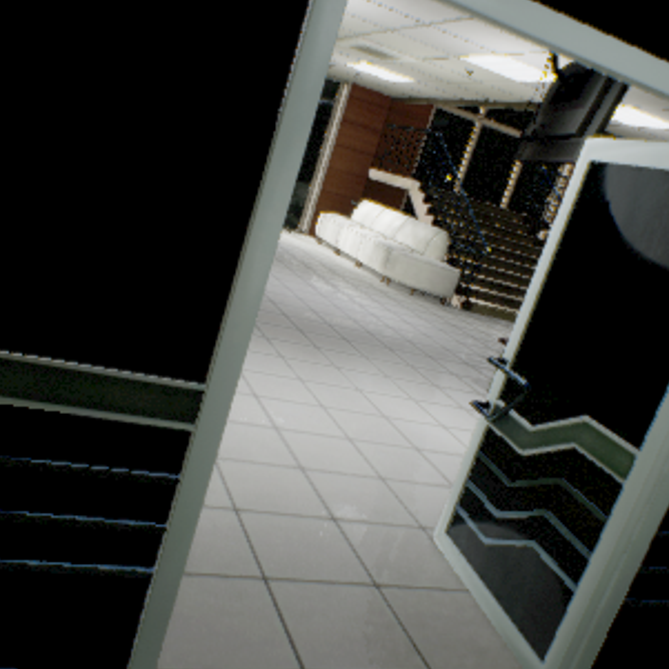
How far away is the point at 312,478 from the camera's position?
3753 mm

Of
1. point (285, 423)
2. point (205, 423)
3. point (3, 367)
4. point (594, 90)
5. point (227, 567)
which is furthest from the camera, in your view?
point (594, 90)

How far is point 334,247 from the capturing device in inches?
588

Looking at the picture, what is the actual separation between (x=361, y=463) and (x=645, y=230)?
2.12 metres

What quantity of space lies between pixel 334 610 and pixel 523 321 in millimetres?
1476

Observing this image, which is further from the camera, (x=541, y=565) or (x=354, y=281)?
(x=354, y=281)

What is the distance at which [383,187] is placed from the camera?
15.9 m

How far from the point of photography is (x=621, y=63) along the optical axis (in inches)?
73.1

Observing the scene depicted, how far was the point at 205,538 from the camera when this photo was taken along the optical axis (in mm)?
2877

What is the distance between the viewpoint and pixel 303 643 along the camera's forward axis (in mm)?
2447

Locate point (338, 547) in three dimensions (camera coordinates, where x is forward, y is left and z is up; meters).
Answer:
(3.15, -0.01, -0.95)

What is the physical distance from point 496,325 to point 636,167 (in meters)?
8.52

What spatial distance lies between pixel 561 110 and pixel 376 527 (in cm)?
357

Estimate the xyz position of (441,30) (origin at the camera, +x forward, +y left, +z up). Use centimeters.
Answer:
(798, -115, 334)

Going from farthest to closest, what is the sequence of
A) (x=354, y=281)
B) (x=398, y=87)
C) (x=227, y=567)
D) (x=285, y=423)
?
(x=398, y=87)
(x=354, y=281)
(x=285, y=423)
(x=227, y=567)

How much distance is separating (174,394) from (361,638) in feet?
4.49

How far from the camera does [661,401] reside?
2.42 meters

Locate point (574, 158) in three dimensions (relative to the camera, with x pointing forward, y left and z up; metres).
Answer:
(4.87, -1.59, 1.16)

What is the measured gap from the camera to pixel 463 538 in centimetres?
329

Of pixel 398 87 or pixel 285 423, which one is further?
pixel 398 87

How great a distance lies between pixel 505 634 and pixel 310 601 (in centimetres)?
80

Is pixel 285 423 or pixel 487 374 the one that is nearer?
pixel 285 423

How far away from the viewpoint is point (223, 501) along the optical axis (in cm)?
322
